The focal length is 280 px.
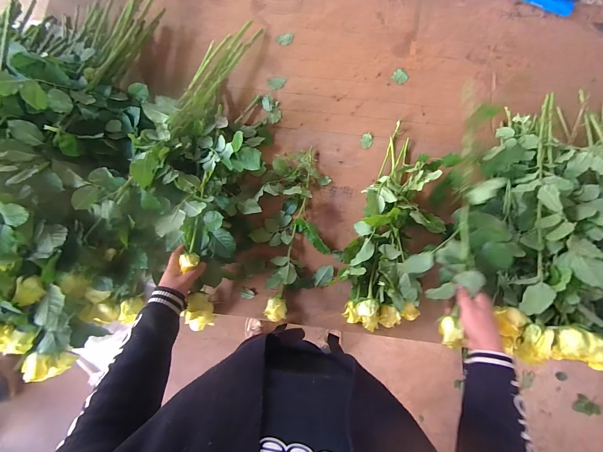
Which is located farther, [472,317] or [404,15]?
[404,15]

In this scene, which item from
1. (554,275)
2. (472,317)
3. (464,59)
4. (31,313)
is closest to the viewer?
(472,317)

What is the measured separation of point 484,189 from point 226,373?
44.7 cm

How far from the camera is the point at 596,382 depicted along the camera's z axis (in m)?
1.24

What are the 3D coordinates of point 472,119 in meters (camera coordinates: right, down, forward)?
(0.343, -0.213, 0.560)

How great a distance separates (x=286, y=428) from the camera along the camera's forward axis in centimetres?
25.1

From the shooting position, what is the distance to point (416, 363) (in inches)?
48.84

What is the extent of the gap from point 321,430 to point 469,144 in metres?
0.58

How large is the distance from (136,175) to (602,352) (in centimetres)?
85.4

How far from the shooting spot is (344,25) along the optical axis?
0.75 metres

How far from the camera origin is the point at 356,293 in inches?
22.49

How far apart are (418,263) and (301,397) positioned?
1.102ft

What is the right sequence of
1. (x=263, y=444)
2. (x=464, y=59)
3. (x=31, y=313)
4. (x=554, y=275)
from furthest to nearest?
1. (x=464, y=59)
2. (x=31, y=313)
3. (x=554, y=275)
4. (x=263, y=444)

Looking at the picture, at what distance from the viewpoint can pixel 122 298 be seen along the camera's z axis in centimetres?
57.5

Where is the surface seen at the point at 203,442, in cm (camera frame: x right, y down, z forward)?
(-7.9, 17.5, 22.5)

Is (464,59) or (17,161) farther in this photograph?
(464,59)

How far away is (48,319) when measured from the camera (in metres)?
0.51

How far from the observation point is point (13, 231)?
49.4 cm

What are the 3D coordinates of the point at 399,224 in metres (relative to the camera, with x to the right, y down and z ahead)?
(0.217, -0.003, 0.617)

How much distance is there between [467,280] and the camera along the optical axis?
1.490ft

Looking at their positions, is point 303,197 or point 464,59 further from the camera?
point 464,59

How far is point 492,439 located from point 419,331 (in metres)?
0.21

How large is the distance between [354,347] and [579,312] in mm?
941
